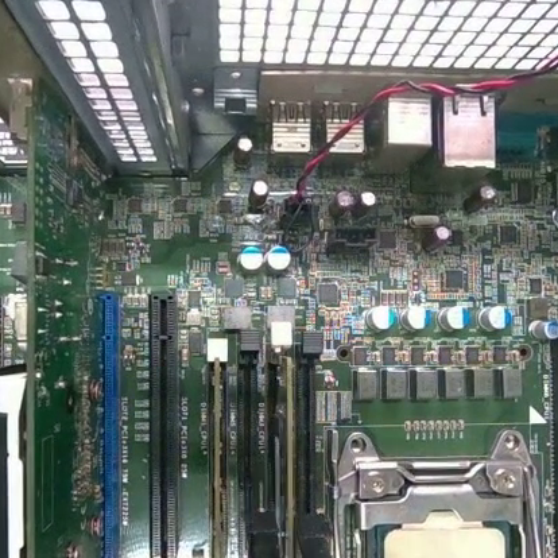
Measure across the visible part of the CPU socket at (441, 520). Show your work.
Actual size: about 7.2 cm
Edges: (334, 522), (539, 520)
Size in pixels = sqrt((539 - 334)^2 + (522 - 520)^2) = 205 px
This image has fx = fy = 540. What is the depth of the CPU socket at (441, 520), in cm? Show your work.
Depth = focal length * actual size / size in pixels = 540 * 7.2 / 205 = 19.0 cm
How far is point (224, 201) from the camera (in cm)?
18.9
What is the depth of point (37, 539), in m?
0.12
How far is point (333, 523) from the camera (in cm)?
18.6
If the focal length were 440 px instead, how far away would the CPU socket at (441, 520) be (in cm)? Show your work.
Depth = focal length * actual size / size in pixels = 440 * 7.2 / 205 = 15.5 cm
